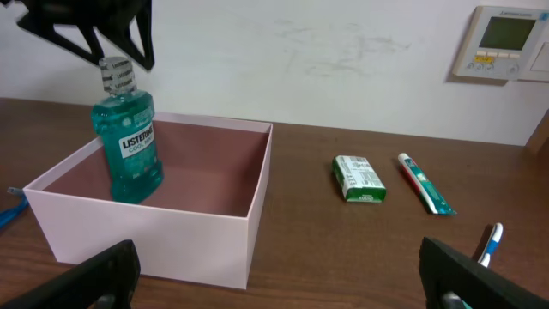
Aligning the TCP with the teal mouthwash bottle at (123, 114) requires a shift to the left.
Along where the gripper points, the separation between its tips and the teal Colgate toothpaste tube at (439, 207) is 9.9 inches.
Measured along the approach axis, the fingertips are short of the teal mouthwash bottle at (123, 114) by 8.3 inches.
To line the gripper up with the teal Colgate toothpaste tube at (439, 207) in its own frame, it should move 9.2 inches right and 6.2 inches down.
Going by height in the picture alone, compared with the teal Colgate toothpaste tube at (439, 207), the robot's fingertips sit lower.
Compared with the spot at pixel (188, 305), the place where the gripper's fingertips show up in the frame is higher.
